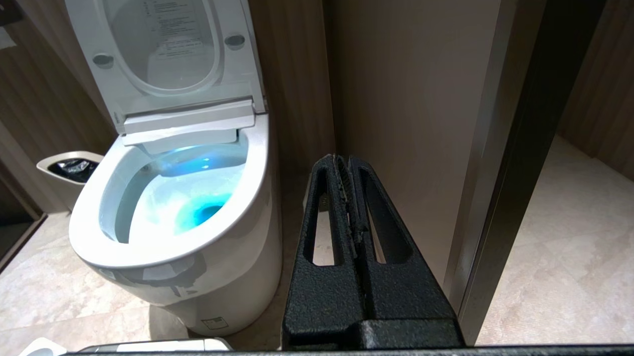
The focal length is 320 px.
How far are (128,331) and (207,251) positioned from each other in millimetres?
528

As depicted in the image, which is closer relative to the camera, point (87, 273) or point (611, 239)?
point (611, 239)

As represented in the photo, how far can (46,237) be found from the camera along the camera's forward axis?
1.163 metres

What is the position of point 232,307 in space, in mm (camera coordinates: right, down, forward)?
(-189, 289, 721)

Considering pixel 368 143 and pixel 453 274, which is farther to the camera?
pixel 368 143

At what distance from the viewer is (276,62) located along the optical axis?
1024mm

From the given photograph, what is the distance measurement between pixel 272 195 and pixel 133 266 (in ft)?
0.980

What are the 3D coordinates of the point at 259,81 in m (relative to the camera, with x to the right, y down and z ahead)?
(-0.140, -0.238, 0.797)

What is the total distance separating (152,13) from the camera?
0.770 meters

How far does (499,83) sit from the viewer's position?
201 mm

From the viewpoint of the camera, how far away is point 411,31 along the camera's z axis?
0.347 m

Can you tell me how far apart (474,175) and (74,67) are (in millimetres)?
1160

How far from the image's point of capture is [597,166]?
1069mm

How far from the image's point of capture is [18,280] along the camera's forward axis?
3.334ft

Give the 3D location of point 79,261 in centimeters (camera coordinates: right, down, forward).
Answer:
(-77.3, 27.2, 105.0)

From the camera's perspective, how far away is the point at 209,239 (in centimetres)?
51.3

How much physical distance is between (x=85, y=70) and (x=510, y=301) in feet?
4.365

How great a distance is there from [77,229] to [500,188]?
0.642m

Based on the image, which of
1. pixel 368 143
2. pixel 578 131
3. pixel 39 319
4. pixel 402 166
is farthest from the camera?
pixel 578 131

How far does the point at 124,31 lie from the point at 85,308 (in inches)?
29.59

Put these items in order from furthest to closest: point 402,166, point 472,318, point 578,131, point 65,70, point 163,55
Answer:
point 578,131 → point 65,70 → point 163,55 → point 402,166 → point 472,318

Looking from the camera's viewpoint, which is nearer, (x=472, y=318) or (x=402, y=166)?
(x=472, y=318)

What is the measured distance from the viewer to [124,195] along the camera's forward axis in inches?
28.60
